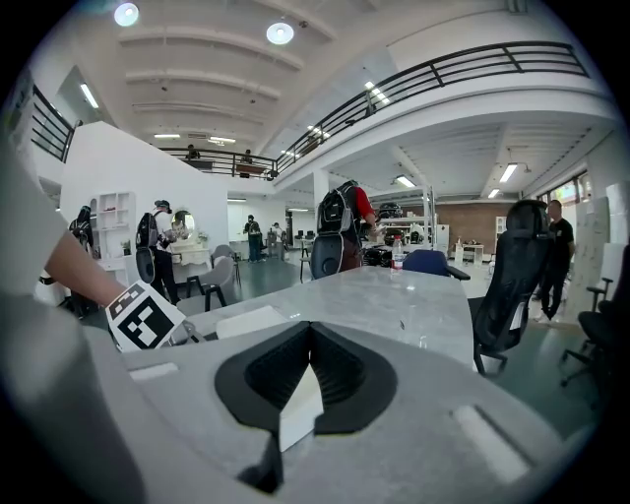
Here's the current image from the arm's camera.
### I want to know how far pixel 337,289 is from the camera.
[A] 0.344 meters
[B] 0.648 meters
[B] 0.648 meters

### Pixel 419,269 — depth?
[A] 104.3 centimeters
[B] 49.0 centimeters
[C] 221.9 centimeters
[A] 104.3 centimeters

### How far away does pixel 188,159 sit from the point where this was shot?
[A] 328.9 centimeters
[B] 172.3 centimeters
[A] 328.9 centimeters

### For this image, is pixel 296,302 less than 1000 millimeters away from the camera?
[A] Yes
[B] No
[A] Yes

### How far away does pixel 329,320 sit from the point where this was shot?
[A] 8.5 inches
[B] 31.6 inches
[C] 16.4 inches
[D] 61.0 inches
[C] 16.4 inches

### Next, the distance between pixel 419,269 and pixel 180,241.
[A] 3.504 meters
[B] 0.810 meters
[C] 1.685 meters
[A] 3.504 meters

